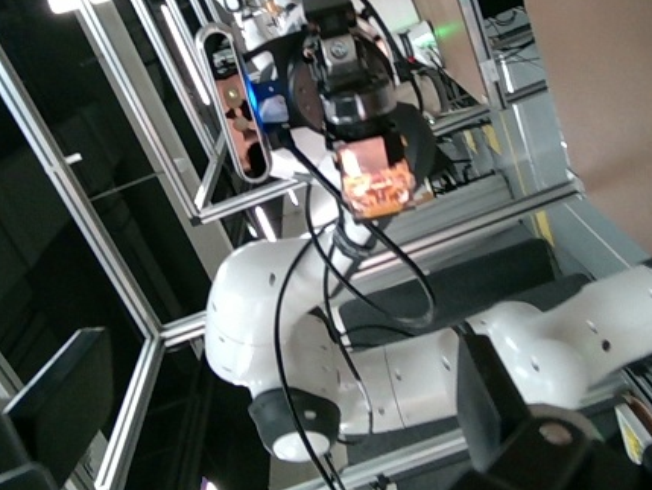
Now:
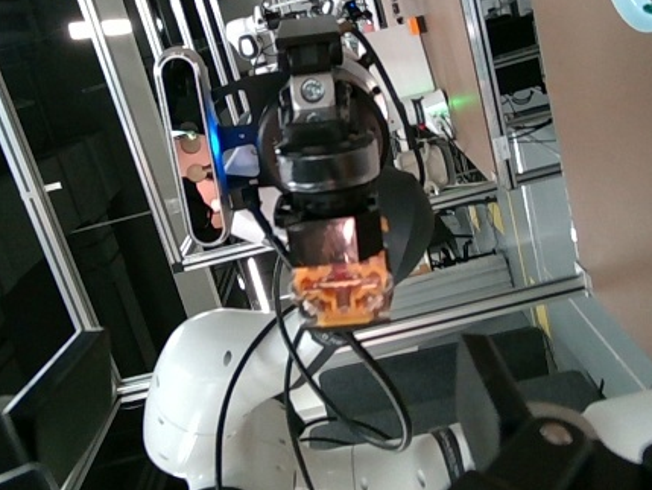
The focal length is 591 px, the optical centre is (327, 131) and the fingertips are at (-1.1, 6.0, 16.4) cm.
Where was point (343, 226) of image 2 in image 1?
[374, 143]
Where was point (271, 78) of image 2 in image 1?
[290, 39]
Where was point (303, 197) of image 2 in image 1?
[344, 127]
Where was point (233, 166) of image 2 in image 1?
[266, 115]
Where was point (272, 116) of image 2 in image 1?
[301, 71]
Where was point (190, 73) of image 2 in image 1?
[226, 43]
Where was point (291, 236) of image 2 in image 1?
[338, 156]
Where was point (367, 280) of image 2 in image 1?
[396, 180]
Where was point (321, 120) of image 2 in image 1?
[349, 71]
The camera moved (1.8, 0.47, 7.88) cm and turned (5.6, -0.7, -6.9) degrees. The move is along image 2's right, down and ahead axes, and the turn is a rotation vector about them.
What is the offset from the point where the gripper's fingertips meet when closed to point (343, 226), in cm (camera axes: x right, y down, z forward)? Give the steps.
Same point in image 1: (374, 143)
Lens distortion: small
Corrected for the turn = (374, 143) rotated by (-5.6, 0.7, 6.9) degrees = (376, 207)
Parallax in x = 376 − 343 = 33 px
Pixels from centre = 376 − 327 = 49 px
Depth = (focal length × move right − pixels from centre × move ahead) / parallax = (591 × 1.8 − 49 × 7.88) / 33 = (1063.8 − 386.12) / 33 = 677.68 / 33 = 20.5 cm
Right of the camera = (x − centre x) × depth / focal length = (343 − 327) × 20.5 / 591 = 0.6 cm
Down from the camera = (y − centre y) × depth / focal length = (226 − 131) × 20.5 / 591 = 3.3 cm
Offset = (right, down, depth) − fingertips = (0.6, 3.3, 20.5) − (-1.1, 6.0, 16.4) = (1.7, -2.7, 4.1) cm
Between the fingers? no
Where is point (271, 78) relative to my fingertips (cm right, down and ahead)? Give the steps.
Same point in image 1: (290, 39)
Lens distortion: small
Corrected for the turn = (290, 39) rotated by (-5.6, 0.7, 6.9) degrees = (305, 94)
Parallax in x = 305 − 271 = 34 px
Pixels from centre = 305 − 327 = -22 px
Depth = (focal length × move right − pixels from centre × move ahead) / parallax = (591 × 1.8 − (-22) × 7.88) / 34 = (1063.8 − (-173.36)) / 34 = 1237.16 / 34 = 36.4 cm
Right of the camera = (x − centre x) × depth / focal length = (271 − 327) × 36.4 / 591 = -3.4 cm
Down from the camera = (y − centre y) × depth / focal length = (78 − 131) × 36.4 / 591 = -3.3 cm
Offset = (right, down, depth) − fingertips = (-3.4, -3.3, 36.4) − (-1.1, 6.0, 16.4) = (-2.3, -9.3, 20.0) cm
Between the fingers? no
